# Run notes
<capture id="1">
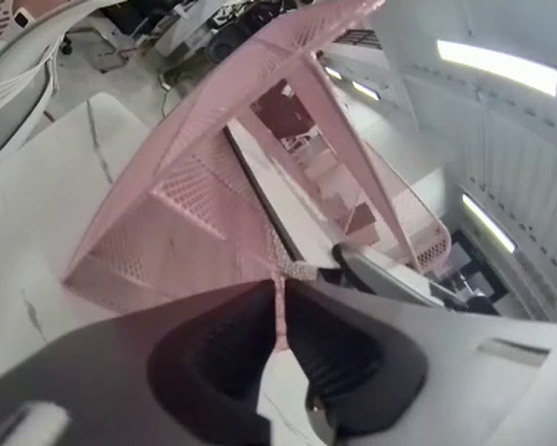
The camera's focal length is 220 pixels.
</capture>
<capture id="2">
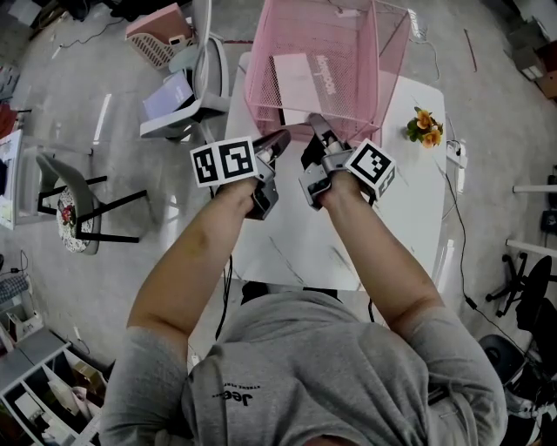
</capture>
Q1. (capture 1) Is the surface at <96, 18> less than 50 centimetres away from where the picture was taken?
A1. No

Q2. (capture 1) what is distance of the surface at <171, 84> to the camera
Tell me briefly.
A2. Somewhere near 194 centimetres.

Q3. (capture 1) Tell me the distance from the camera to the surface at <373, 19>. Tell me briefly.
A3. Roughly 216 centimetres.

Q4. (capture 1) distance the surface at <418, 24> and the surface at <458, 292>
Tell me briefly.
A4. 494 centimetres

